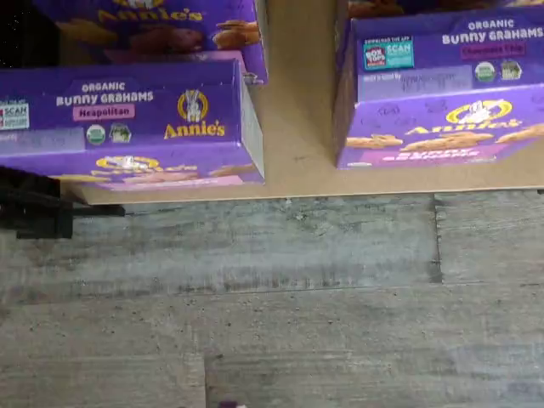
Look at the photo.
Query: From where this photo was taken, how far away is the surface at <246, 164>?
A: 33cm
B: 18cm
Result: A
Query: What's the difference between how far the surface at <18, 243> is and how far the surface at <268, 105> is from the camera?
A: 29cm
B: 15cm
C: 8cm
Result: C
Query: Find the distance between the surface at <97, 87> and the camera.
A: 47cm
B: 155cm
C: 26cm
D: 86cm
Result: C
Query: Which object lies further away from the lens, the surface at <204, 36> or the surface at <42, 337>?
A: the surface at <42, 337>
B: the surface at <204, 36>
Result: A
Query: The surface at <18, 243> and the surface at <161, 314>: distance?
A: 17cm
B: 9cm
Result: A
